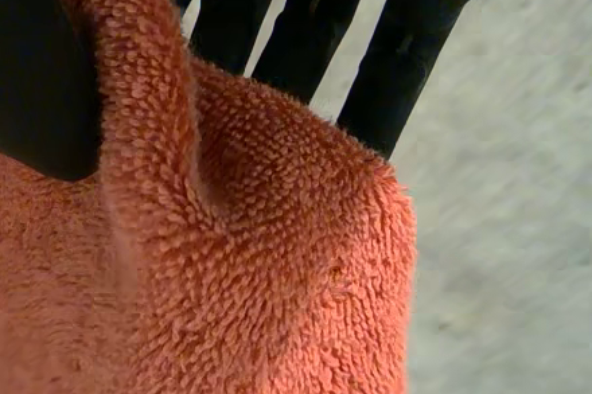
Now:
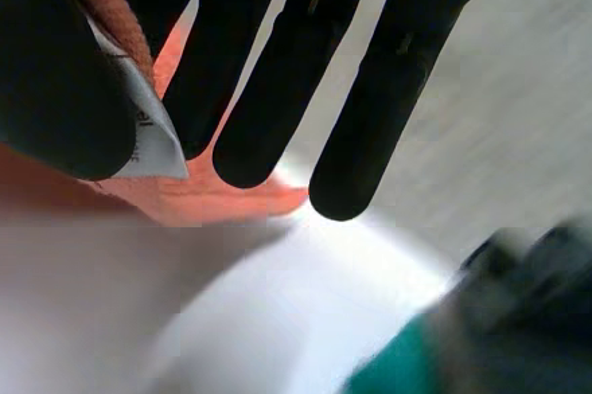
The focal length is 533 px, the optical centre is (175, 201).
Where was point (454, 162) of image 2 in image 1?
[471, 366]
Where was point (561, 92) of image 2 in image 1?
[574, 324]
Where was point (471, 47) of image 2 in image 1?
[495, 269]
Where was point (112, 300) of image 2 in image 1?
out of view
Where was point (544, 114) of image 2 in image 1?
[557, 341]
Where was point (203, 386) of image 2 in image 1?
out of view
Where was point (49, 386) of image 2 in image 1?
out of view
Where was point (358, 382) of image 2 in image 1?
out of view
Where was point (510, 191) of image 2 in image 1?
out of view
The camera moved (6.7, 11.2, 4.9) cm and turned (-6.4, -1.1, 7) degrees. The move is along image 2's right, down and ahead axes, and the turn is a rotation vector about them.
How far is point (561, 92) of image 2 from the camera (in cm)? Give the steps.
Same point in image 1: (574, 324)
Lens distortion: too large to triangulate
Estimated depth: about 47.0 cm
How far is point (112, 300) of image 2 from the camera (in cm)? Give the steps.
Same point in image 1: out of view, so can't triangulate
Estimated depth: about 24.0 cm
